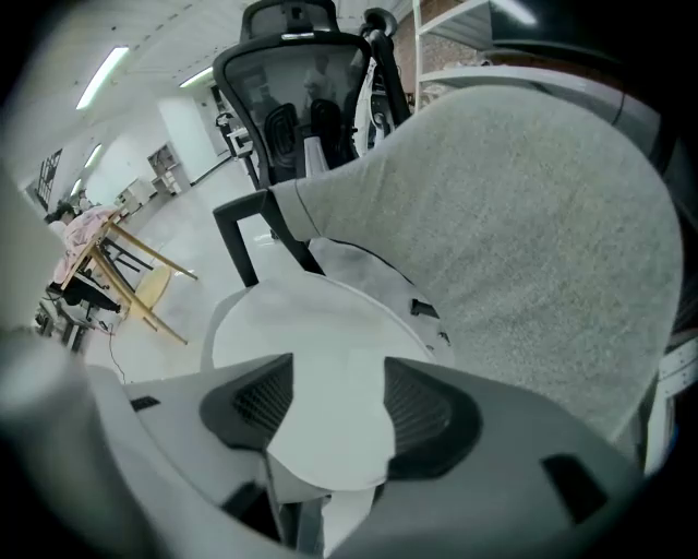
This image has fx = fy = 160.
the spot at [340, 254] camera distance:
101.8 centimeters
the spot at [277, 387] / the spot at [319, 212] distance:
24.6 centimeters
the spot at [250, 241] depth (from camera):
119.3 centimeters
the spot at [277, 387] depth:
7.6 centimeters
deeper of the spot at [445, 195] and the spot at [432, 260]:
The spot at [432, 260]
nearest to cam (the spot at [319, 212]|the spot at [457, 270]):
The spot at [457, 270]
